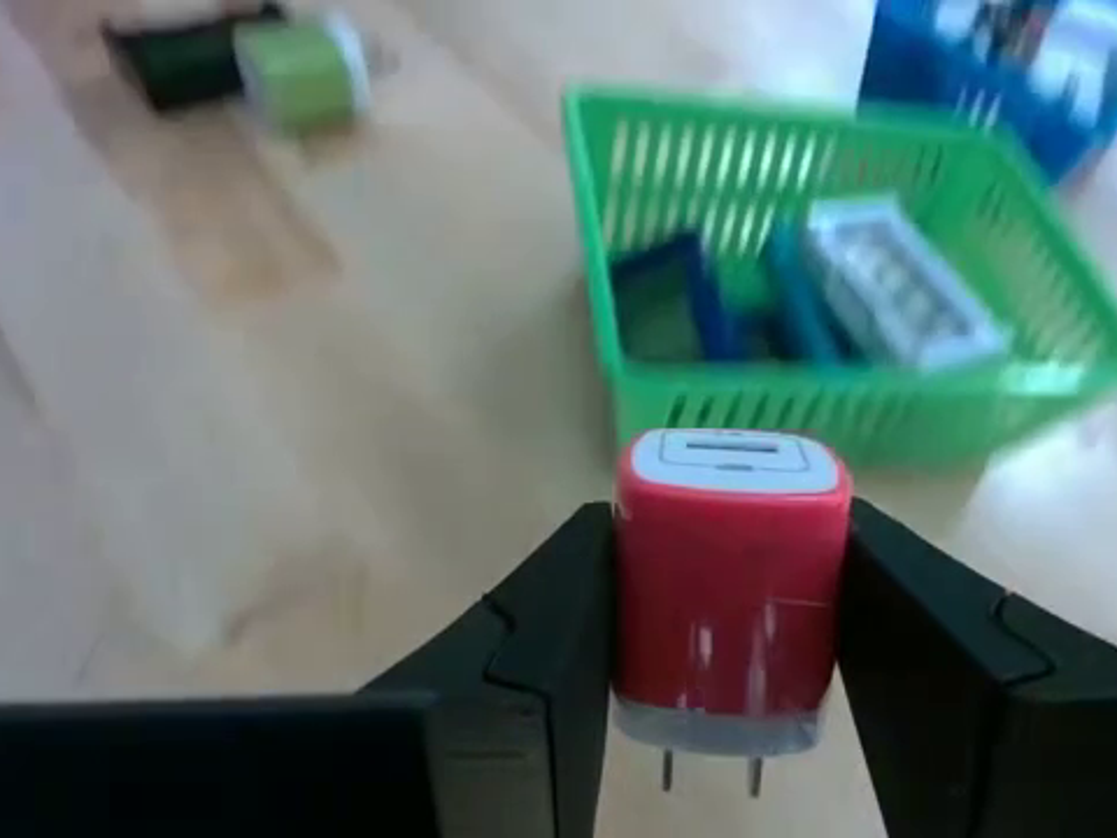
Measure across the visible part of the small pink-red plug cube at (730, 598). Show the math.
True span ≈ 4.1 cm
Opposite edges: (726, 752), (735, 431)
Span in the image = √((735 - 726)² + (752 - 431)²) = 321 px
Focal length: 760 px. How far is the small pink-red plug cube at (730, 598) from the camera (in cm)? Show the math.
Depth = focal length × true span / span in the image = 760 × 4.1 / 321 = 9.7 cm
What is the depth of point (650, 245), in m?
0.24
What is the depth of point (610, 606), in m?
0.09
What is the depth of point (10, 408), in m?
0.19
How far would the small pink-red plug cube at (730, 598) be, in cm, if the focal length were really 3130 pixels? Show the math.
Depth = focal length × true span / span in the image = 3130 × 4.1 / 321 = 40.0 cm
